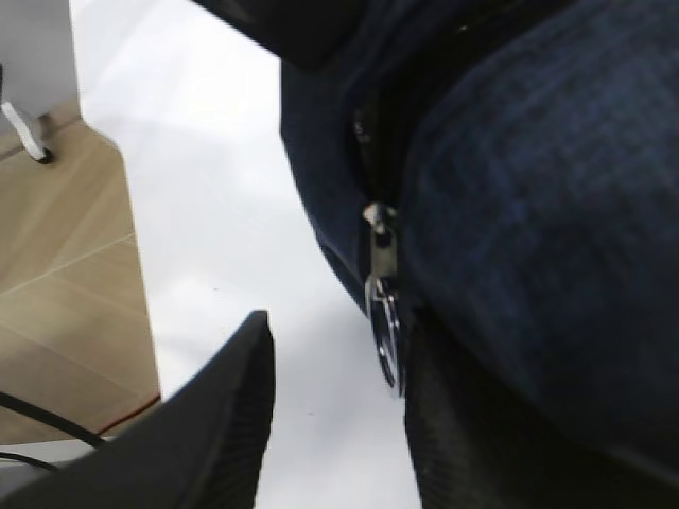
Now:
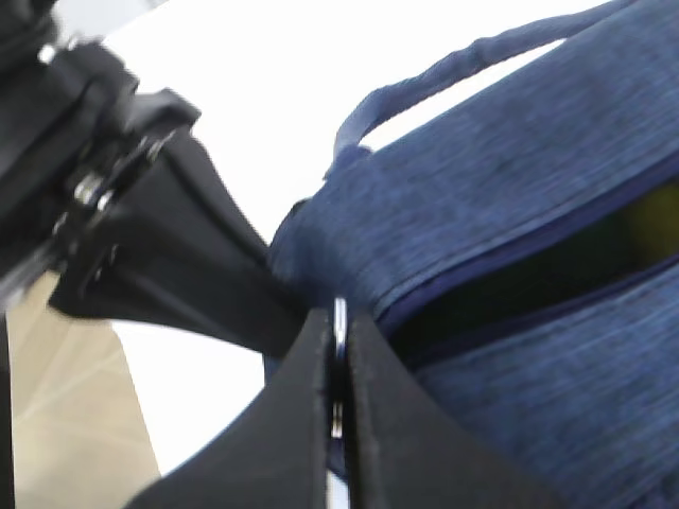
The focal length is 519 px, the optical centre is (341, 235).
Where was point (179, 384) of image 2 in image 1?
[178, 209]
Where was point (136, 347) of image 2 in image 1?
[135, 166]
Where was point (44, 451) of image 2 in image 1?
[58, 312]
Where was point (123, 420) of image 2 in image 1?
[137, 295]
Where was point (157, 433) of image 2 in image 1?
[145, 257]
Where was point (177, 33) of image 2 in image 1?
out of view
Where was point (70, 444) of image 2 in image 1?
[84, 310]
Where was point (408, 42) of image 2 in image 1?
out of view
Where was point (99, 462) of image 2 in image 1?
[109, 331]
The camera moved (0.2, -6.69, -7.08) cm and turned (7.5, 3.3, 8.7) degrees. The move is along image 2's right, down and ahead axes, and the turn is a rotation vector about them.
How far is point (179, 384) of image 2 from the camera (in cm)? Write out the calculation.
Same point in image 1: (178, 209)
Lens distortion: small
Without the rotation = (178, 209) rotated by (-7.5, -3.3, -8.7) degrees = (147, 305)
Shift in y = 305 - 384 = -79 px
Pixels from centre = 305 - 235 = 70 px
Depth = (focal length * move down - pixels from centre * move ahead) / shift = (519 * (-6.69) - 70 * (-7.08)) / (-79) = (-3472.11 - (-495.6)) / (-79) = -2976.51 / (-79) = 37.7 cm
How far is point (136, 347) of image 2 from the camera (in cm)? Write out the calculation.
Same point in image 1: (135, 166)
Lens distortion: small
Without the rotation = (135, 166) rotated by (-7.5, -3.3, -8.7) degrees = (98, 268)
Shift in y = 268 - 347 = -79 px
Pixels from centre = 268 - 235 = 33 px
Depth = (focal length * move down - pixels from centre * move ahead) / shift = (519 * (-6.69) - 33 * (-7.08)) / (-79) = (-3472.11 - (-233.64)) / (-79) = -3238.47 / (-79) = 41.0 cm
